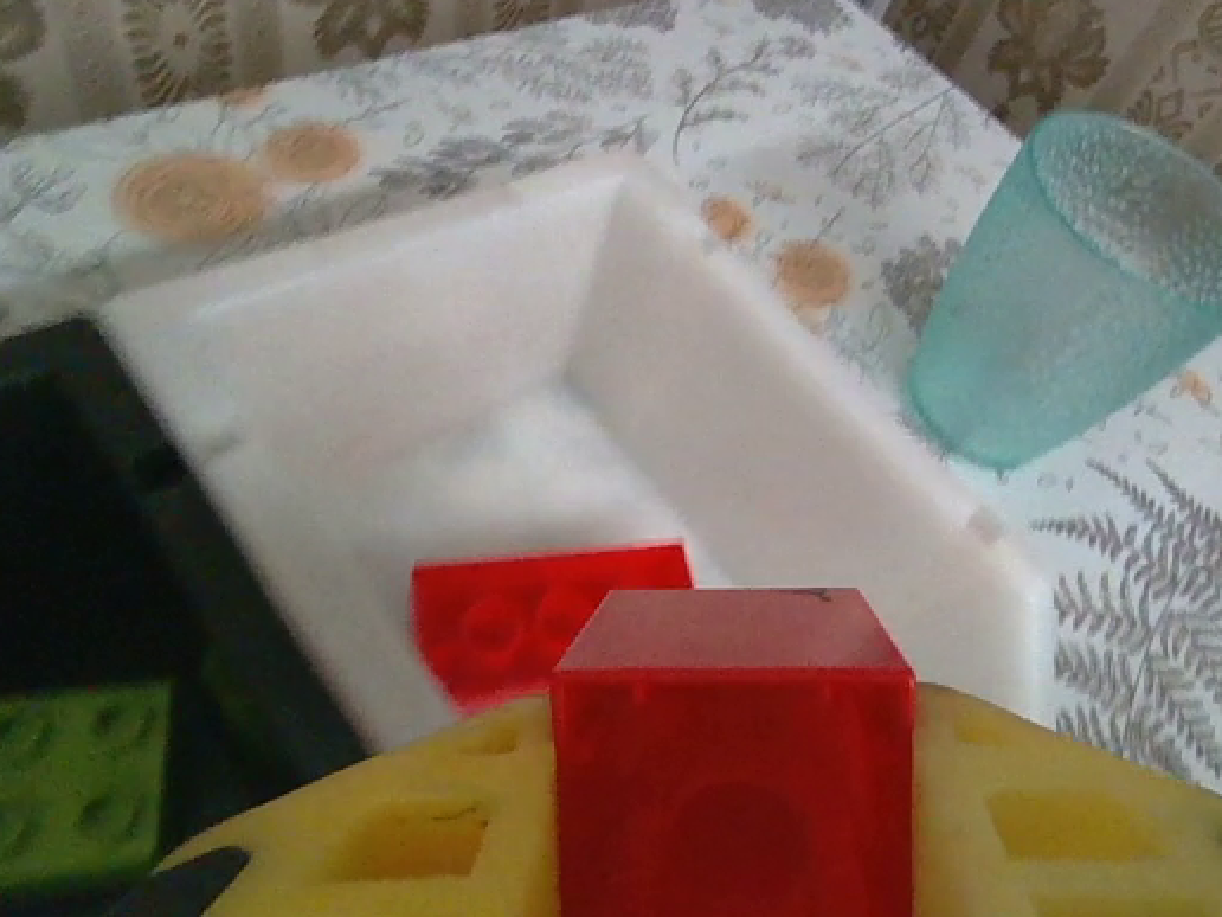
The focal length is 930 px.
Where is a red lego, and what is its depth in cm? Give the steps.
Pixel: (732, 721)
Edge pixels: (557, 778), (912, 778)
Span in the image = 912 − 557 = 355 px
Physical span ≈ 2.8 cm
Depth = focal length × physical span / span in the image = 930 × 2.8 / 355 = 7.3 cm
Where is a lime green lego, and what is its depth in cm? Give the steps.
Pixel: (50, 780)
Edge pixels: (63, 693), (63, 887)
Span in the image = 887 − 693 = 194 px
Physical span ≈ 3.3 cm
Depth = focal length × physical span / span in the image = 930 × 3.3 / 194 = 15.8 cm
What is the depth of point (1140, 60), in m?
0.449
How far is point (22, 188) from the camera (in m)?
0.258
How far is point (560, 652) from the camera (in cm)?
19.6
